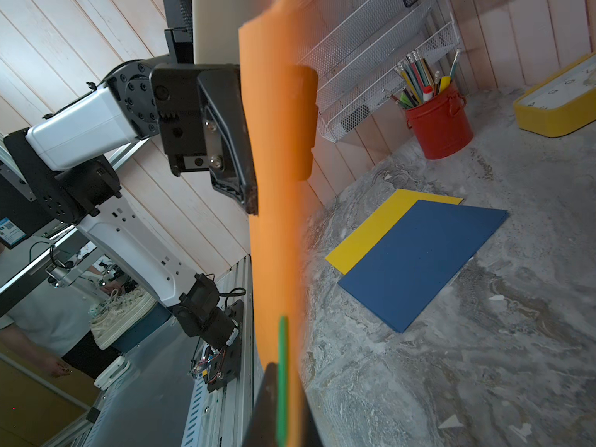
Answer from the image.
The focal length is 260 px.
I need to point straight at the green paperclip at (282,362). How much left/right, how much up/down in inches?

left by 0.0 in, then up by 0.7 in

